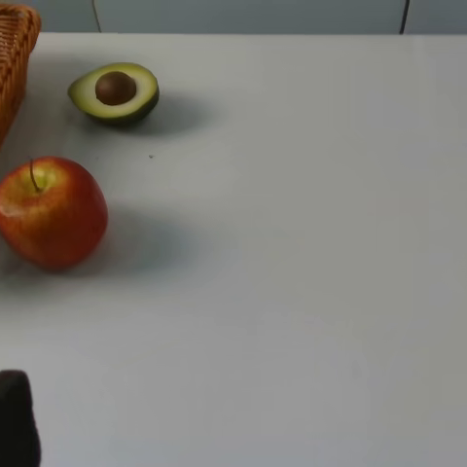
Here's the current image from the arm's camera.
1. How far left or right of the fingertips is the red apple?
a. left by 13.6 cm b. right by 13.6 cm
a.
2. how far forward must the claw go to be level with the red apple
a. 18.9 cm b. 29.0 cm c. 44.5 cm
b.
